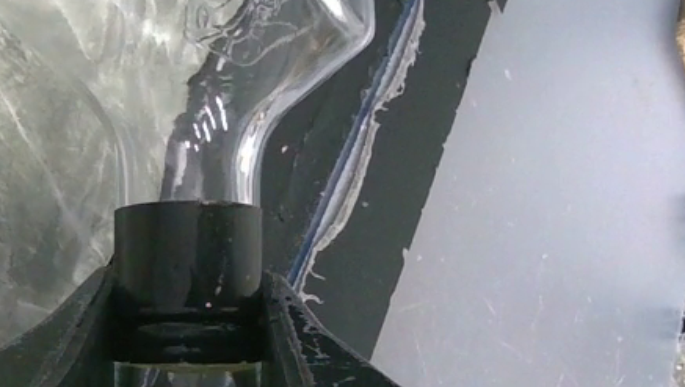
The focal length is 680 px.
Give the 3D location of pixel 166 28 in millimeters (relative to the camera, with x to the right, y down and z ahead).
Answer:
(-31, -30, 118)

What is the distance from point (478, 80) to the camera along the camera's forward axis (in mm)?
346

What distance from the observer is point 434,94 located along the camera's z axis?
312 millimetres

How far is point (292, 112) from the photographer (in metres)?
0.244

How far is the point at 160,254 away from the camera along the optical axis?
0.117m

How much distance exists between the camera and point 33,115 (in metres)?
0.167

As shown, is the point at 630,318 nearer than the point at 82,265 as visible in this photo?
No

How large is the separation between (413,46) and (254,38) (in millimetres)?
185

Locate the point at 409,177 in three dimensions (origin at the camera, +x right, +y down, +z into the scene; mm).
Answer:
(27, -7, 296)

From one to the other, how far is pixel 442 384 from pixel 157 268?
0.226 meters

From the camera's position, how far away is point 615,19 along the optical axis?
1.648 ft

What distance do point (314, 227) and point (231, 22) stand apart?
13.6 centimetres

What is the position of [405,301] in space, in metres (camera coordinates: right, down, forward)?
(0.025, 0.046, 0.292)

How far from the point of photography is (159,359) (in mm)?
112

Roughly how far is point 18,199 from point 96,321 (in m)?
0.076

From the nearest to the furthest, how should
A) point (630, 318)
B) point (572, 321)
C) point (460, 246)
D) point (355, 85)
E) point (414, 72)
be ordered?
point (355, 85)
point (414, 72)
point (460, 246)
point (572, 321)
point (630, 318)

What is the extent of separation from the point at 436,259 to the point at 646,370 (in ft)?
1.031

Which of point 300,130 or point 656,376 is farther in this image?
point 656,376

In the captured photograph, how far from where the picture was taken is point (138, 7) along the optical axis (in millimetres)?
118

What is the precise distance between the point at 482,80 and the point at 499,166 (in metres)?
0.045

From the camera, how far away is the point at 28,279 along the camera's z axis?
165 millimetres

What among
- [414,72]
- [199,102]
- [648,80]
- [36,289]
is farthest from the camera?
[648,80]
